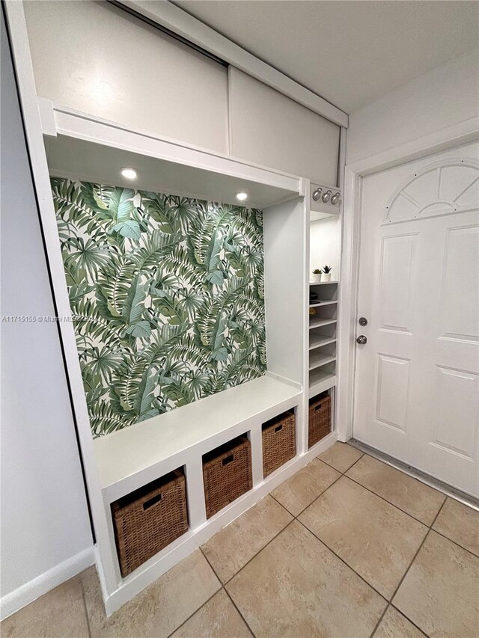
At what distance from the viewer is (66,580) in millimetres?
1245

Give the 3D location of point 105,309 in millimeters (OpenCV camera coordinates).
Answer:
(-708, -51, 1360)

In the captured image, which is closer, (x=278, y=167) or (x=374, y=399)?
(x=278, y=167)

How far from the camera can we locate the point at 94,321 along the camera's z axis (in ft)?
4.39

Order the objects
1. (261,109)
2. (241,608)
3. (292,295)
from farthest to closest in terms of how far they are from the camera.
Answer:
(292,295)
(261,109)
(241,608)

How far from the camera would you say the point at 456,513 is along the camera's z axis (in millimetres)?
1489

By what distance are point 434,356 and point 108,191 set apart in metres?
2.13

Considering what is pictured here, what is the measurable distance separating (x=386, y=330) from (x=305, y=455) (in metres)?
1.08

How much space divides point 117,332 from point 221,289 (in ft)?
2.33

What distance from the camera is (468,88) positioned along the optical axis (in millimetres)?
1320

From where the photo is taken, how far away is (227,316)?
1.83m

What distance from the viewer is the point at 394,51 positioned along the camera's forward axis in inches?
50.4

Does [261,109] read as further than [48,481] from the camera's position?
Yes

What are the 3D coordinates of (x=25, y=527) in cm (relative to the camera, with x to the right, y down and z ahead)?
(-95, 93, 115)

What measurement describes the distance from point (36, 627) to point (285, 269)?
2.13 metres

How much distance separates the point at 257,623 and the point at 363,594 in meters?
0.48

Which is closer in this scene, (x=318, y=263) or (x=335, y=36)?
(x=335, y=36)

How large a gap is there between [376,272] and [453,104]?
3.12ft

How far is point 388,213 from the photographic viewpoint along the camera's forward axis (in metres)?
1.75

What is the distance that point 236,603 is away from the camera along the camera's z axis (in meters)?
1.12

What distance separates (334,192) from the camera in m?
1.79

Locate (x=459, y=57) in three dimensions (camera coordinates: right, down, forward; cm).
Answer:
(112, -134, 132)

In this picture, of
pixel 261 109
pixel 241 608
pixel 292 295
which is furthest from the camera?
pixel 292 295
